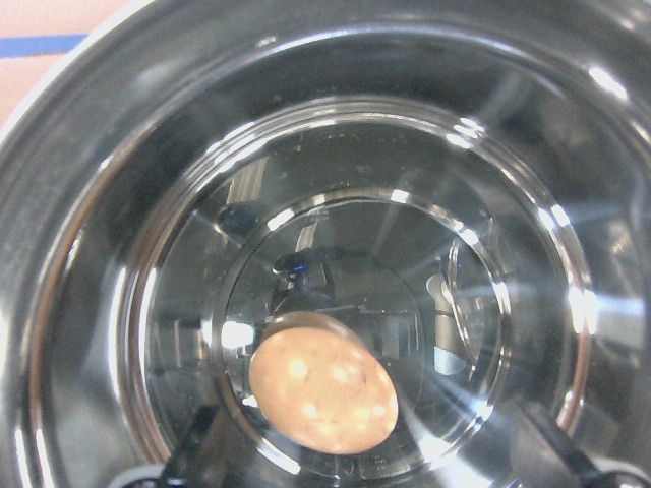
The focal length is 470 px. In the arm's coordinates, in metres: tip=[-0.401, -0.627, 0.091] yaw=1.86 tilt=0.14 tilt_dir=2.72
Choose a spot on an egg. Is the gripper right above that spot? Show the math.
Egg: at (321, 388)
Going straight down, the gripper lands at: (358, 402)
Offset right in the picture ≈ -0.013 m
Offset up in the picture ≈ 0.005 m
Picture right, in the arm's axes = (cos(yaw), sin(yaw)) = (cos(1.86), sin(1.86)) = (-0.285, 0.958)
Picture up, in the arm's axes = (-sin(yaw), cos(yaw)) = (-0.958, -0.285)
Move = offset right * picture right + offset up * picture up = -0.013 * (-0.285, 0.958) + 0.005 * (-0.958, -0.285) = (-0.001, -0.014) m
Target = tip + move = (-0.401, -0.627) + (-0.001, -0.014) = (-0.402, -0.641) m
Length of the move = sqrt((-0.001)^2 + (-0.014)^2) = 0.014 m
Lined up (within 0.02 m)? 0.014 < 0.02, so yes
